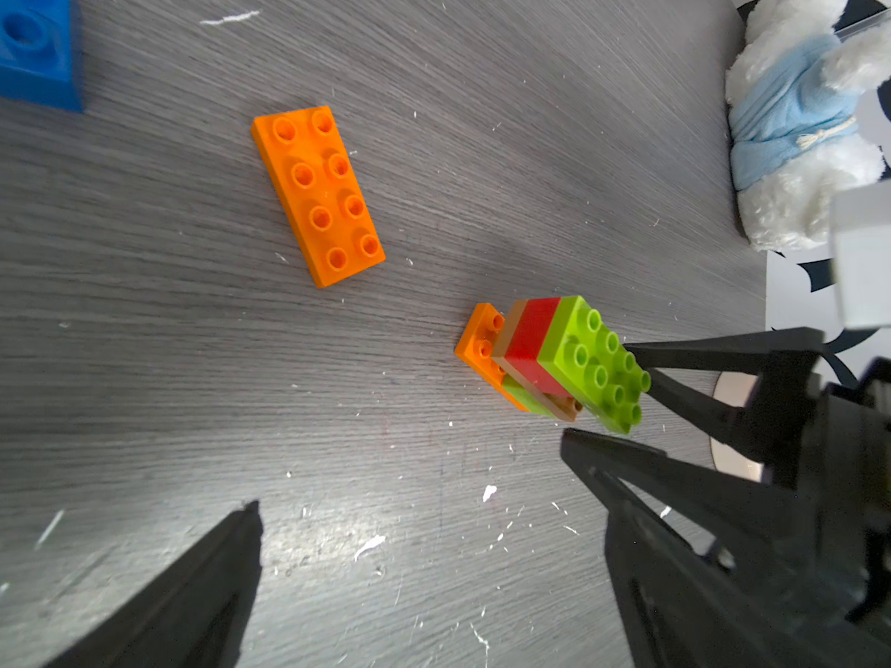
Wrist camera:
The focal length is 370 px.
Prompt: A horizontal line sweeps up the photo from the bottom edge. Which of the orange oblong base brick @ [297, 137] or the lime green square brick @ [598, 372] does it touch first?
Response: the lime green square brick

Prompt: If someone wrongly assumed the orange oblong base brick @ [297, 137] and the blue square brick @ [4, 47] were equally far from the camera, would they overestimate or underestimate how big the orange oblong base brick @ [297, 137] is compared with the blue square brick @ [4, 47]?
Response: underestimate

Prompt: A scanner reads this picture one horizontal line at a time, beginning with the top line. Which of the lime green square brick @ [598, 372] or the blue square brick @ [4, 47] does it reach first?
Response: the blue square brick

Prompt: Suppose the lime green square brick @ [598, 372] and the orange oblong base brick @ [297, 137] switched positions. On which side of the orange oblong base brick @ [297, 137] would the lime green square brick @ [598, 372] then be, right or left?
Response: left

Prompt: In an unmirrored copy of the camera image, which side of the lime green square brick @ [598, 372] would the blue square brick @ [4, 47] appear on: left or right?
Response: left

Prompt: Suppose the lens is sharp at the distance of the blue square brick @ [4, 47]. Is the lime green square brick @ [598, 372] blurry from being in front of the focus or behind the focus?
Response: behind the focus

